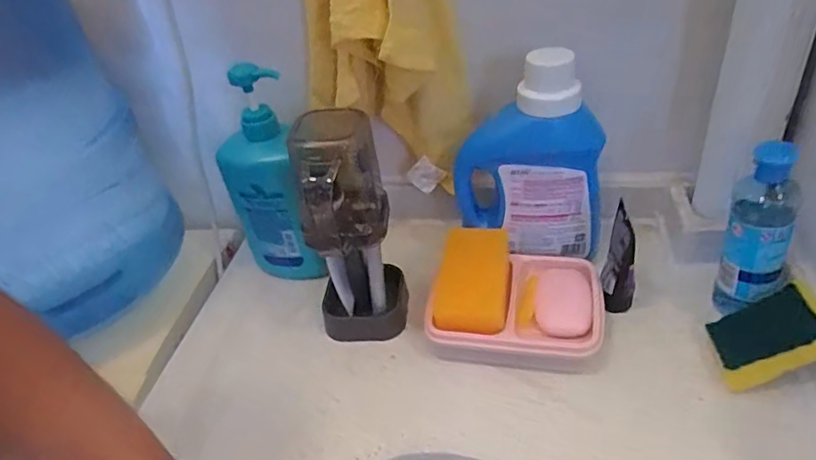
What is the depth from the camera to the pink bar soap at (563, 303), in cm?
50.2
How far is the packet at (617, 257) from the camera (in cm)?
49.6
